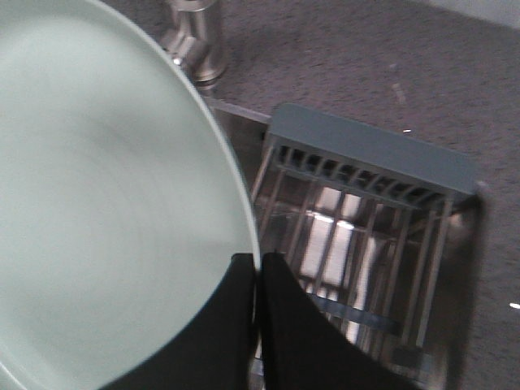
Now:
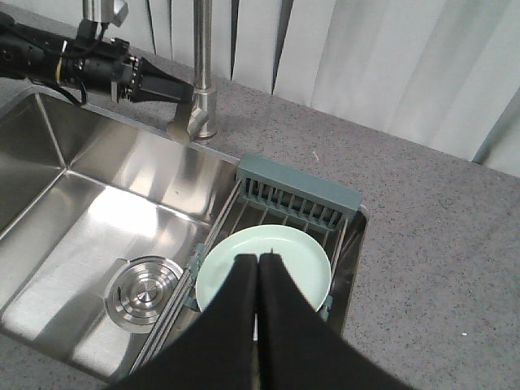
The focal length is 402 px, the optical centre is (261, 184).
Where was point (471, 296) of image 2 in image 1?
out of view
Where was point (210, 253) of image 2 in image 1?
hidden
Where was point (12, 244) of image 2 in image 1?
out of view
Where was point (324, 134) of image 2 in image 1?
[410, 46]
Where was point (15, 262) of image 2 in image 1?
out of view
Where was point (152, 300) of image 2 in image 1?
hidden
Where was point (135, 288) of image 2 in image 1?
hidden
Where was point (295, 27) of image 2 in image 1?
out of view
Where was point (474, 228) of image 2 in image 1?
out of view
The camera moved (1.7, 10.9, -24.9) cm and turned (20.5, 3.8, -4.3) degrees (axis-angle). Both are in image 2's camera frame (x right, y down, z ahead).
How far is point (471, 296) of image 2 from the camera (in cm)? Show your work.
In image 1: out of view, so can't triangulate
Depth: about 52.2 cm
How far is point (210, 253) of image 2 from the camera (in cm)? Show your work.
In image 1: hidden, so can't triangulate
Depth: about 56.7 cm
